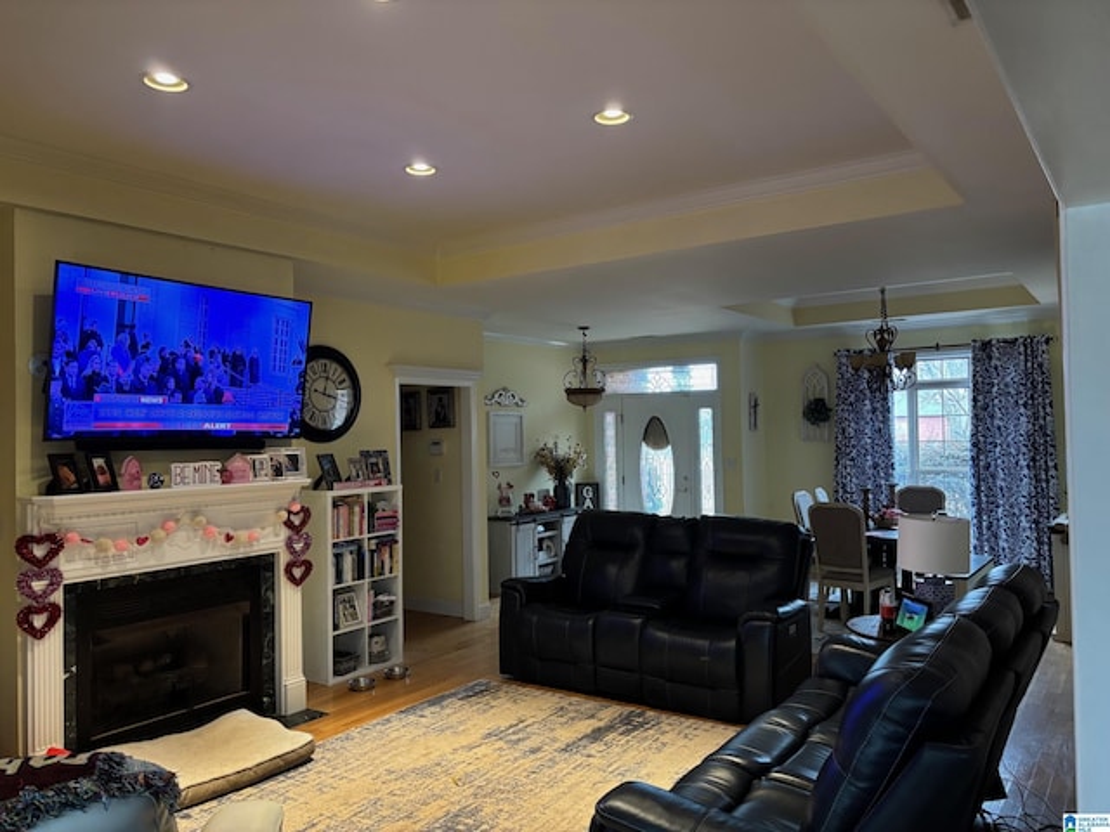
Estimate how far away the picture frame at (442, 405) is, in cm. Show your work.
Endpoints: (440, 387), (440, 428)
Real size ≈ 36.9 cm
Apparent size = 428 − 387 = 41 px
Focal length ≈ 780 px
Depth = focal length × real size ÷ apparent size = 780 × 36.9 ÷ 41 = 702.0 cm
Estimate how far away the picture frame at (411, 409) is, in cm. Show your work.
Endpoints: (411, 387), (411, 431)
Real size ≈ 40.1 cm
Apparent size = 431 − 387 = 44 px
Depth = focal length × real size ÷ apparent size = 780 × 40.1 ÷ 44 = 710.9 cm
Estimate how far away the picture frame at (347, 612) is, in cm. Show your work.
Endpoints: (345, 591), (345, 628)
Real size ≈ 24.0 cm
Apparent size = 628 − 591 = 37 px
Depth = focal length × real size ÷ apparent size = 780 × 24.0 ÷ 37 = 505.9 cm
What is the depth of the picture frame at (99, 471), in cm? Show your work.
Endpoints: (98, 452), (105, 491)
Real size ≈ 18.8 cm
Apparent size = √((105 − 98)² + (491 − 452)²) = 40 px
Depth = focal length × real size ÷ apparent size = 780 × 18.8 ÷ 40 = 366.6 cm
